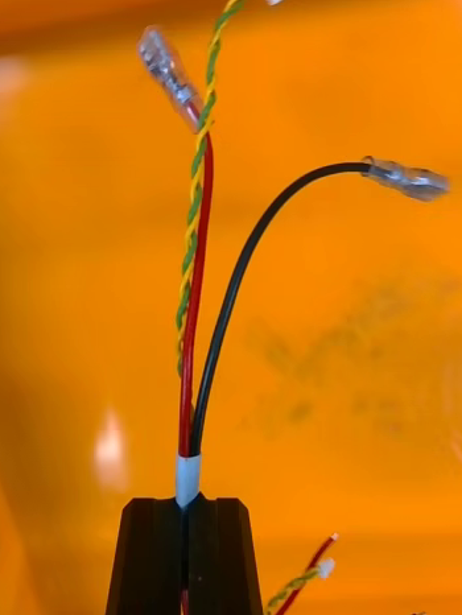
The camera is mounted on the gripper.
How far away from the viewer does the bin floor at column 384, row 341 sit? Use a full sentence.
Looking through the camera, the bin floor at column 384, row 341 is about 20.8 cm away.
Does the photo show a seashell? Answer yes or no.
No.
